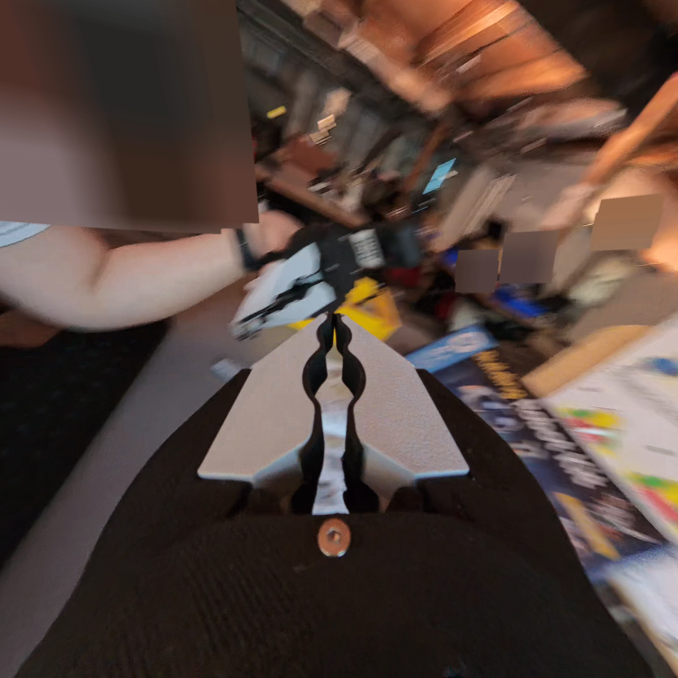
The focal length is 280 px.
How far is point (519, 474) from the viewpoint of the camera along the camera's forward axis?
0.064m

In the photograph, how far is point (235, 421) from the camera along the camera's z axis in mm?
77

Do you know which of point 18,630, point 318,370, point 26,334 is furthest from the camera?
point 26,334

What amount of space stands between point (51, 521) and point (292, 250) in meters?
0.300

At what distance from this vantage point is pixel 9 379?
0.911ft

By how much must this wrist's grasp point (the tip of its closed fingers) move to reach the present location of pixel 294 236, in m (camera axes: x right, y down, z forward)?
(-0.041, -0.084, 0.116)

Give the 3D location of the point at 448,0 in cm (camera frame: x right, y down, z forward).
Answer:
(155.3, -478.3, 401.5)

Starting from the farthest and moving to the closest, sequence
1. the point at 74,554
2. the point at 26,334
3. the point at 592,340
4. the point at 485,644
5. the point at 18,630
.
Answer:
the point at 26,334 > the point at 592,340 > the point at 74,554 > the point at 18,630 > the point at 485,644

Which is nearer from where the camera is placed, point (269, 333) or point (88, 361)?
point (88, 361)

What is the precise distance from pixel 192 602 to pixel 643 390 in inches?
19.20

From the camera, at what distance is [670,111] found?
96.89 inches

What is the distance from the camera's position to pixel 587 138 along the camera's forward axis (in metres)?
4.980

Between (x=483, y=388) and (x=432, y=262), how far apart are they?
14.743 ft

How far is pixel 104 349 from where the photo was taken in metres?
0.349

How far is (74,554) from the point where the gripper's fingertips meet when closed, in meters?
0.283

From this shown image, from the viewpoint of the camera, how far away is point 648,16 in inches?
82.89

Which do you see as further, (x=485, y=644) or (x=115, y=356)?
(x=115, y=356)

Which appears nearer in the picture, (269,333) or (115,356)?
(115,356)

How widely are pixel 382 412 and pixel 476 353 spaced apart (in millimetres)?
404

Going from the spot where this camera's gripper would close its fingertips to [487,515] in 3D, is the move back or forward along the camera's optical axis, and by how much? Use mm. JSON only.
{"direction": "back", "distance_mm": 96}

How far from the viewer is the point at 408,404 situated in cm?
8.2

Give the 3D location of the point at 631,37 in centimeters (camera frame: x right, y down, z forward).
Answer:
(222.6, -229.6, 216.7)

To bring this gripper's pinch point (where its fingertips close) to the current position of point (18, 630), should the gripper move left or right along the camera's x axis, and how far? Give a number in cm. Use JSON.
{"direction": "left", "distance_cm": 20.8}

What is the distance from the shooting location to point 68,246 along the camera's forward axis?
0.985 feet

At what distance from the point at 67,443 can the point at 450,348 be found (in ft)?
1.578

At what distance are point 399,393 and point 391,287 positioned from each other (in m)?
3.738

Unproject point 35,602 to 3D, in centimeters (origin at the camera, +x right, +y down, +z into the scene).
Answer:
(-21.1, 18.3, 19.8)
